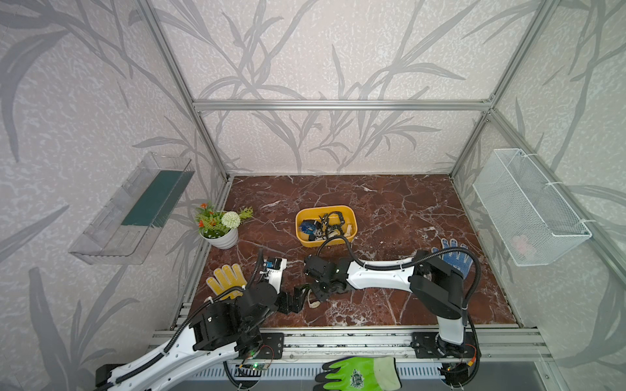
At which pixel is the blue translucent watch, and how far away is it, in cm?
(309, 226), 97.4 cm
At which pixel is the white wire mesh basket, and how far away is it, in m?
(527, 224), 0.799 m
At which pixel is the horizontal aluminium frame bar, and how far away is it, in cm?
(199, 105), 94.7 cm
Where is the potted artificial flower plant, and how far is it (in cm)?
(220, 230), 90.1 cm
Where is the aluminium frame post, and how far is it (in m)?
(156, 27), 0.747 m
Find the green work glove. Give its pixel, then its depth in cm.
(339, 373), 69.2 cm
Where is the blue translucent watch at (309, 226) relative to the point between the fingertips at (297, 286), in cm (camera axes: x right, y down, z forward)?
1.6, -15.1, 24.5
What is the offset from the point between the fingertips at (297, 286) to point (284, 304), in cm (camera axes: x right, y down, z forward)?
-1.8, 0.6, -10.4
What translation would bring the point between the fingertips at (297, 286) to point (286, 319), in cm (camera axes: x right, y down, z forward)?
-4.6, 13.9, 7.6
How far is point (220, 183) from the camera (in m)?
1.252
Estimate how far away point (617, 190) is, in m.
0.566
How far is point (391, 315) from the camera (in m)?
0.811
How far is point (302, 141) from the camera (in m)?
1.126
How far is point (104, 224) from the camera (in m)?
0.609
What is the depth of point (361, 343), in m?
0.766
